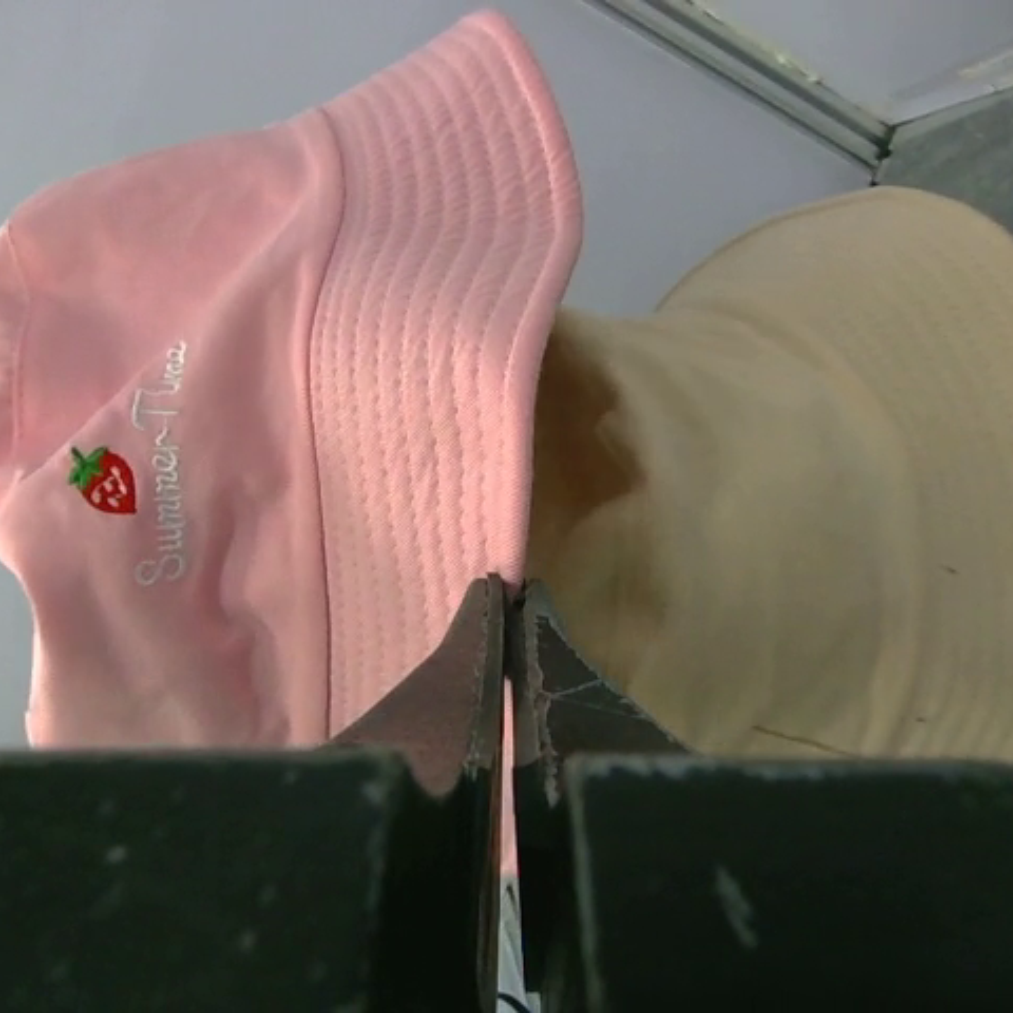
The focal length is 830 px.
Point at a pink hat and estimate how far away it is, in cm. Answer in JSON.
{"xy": [256, 349], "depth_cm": 20.5}
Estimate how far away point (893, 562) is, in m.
0.201
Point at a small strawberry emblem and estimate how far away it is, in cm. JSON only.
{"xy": [106, 480], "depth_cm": 20.9}
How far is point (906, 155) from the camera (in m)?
0.644
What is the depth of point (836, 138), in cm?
72.3
